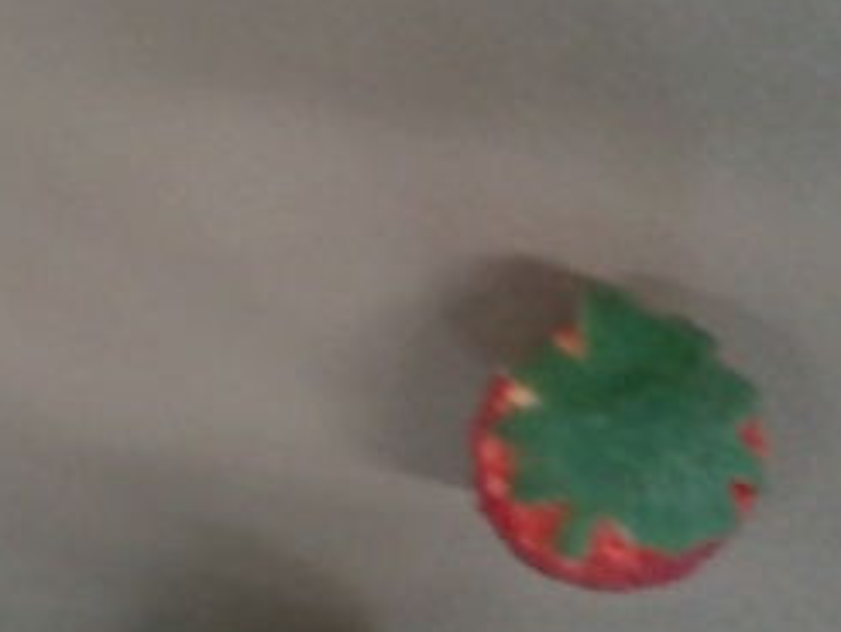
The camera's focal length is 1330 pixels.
1. What's the grasp width for the strawberry at (x=623, y=451)? In m, please. Just the number.
0.029
2. What depth does the camera see the strawberry at (x=623, y=451) at? In m, please. Just the number.
0.138
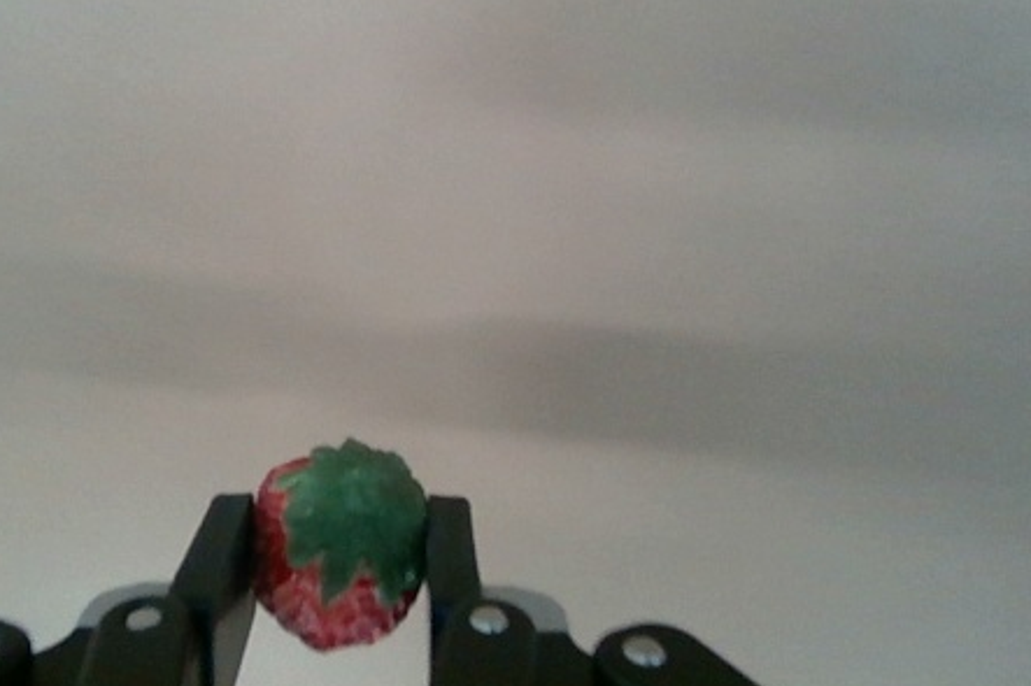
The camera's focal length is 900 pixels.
3. What depth does the camera see the strawberry at (x=338, y=515) at? In m, please. Just the number.
0.140
